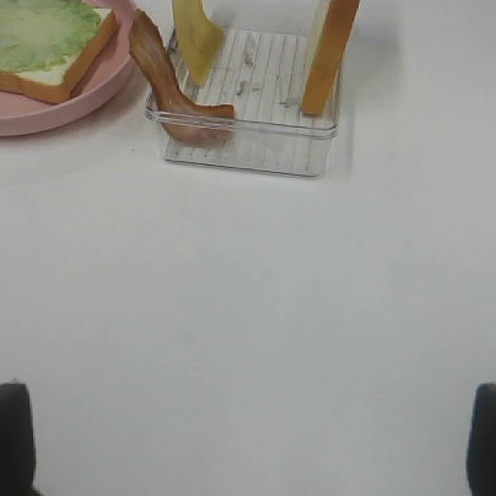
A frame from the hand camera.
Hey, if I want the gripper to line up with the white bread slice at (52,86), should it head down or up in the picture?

up

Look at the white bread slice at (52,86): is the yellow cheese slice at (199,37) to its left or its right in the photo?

right

